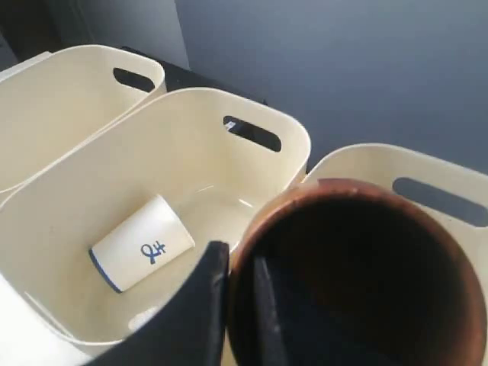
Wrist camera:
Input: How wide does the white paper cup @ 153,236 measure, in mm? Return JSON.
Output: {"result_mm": 58}
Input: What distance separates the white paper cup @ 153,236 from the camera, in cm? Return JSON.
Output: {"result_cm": 37.3}
